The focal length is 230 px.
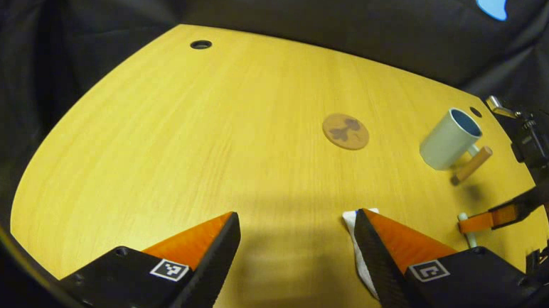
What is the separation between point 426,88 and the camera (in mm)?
515

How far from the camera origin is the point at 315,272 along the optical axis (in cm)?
19.9

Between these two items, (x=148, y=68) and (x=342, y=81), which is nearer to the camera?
(x=148, y=68)

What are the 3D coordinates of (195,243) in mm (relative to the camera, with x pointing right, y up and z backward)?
(-43, -56, -109)

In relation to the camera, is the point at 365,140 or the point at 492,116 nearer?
the point at 365,140

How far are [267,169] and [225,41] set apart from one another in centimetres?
41.0

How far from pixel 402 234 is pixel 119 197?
265 millimetres

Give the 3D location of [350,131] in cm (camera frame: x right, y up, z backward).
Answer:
(11.8, 3.8, -34.0)

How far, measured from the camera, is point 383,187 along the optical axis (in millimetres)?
281

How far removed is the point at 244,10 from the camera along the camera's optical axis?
47.5 cm

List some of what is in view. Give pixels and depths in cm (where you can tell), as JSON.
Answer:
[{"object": "toothpaste", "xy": [364, 272]}, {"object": "cup", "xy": [450, 138], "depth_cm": 27.5}, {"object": "black cloth wall", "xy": [301, 3], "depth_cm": 44.7}]

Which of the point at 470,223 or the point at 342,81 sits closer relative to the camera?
the point at 470,223

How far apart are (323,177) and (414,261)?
0.202m

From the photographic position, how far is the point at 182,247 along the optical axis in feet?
0.339

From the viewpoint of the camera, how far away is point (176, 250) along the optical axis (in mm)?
99

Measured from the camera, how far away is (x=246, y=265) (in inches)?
7.72

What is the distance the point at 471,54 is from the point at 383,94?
42.4 cm

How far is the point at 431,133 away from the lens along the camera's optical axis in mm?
316
